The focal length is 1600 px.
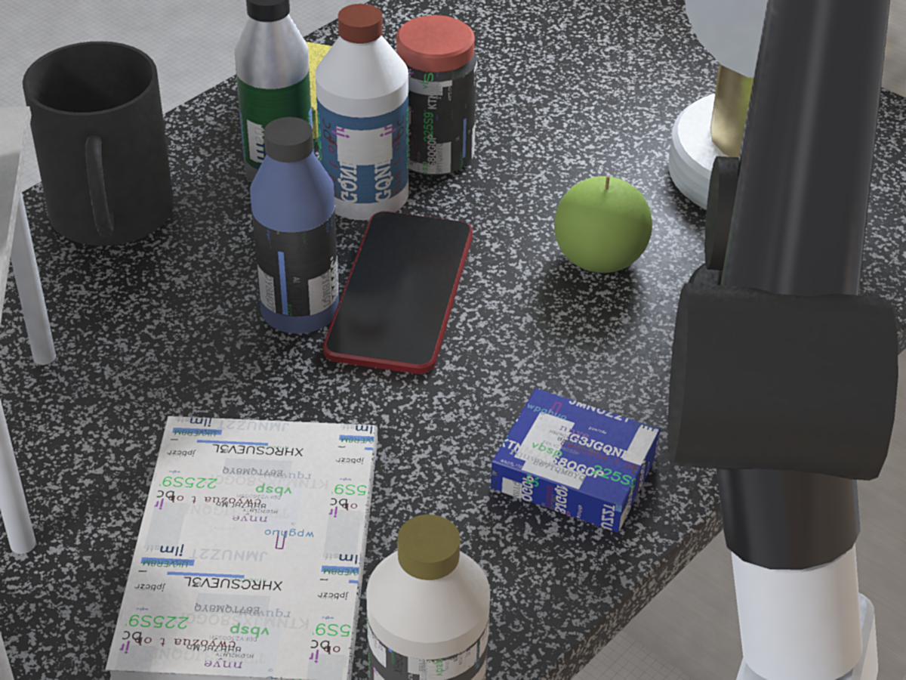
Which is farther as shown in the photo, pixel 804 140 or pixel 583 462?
pixel 583 462

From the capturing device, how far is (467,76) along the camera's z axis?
45.06 inches

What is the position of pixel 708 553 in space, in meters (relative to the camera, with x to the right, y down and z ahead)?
(0.283, 0.236, 1.768)

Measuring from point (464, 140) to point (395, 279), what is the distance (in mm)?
143

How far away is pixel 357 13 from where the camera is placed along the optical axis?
1081mm

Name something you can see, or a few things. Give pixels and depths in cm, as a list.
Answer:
- box (575,459): 95.3 cm
- phone (399,293): 108.6 cm

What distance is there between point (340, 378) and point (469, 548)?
0.164 metres

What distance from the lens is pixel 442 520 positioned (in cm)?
77.2

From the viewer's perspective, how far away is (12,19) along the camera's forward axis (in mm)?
2974

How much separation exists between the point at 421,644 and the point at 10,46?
2377 mm

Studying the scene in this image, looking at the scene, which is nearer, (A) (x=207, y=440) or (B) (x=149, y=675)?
(B) (x=149, y=675)

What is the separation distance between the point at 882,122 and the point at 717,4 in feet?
0.812

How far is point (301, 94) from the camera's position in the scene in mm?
1139

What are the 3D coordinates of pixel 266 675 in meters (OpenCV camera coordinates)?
(-0.099, 0.178, 0.849)

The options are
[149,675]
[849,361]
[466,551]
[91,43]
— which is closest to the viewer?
[849,361]

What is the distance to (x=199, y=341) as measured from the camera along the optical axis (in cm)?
106.1

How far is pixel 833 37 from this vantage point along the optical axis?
2.277ft

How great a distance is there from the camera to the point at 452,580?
30.27 inches
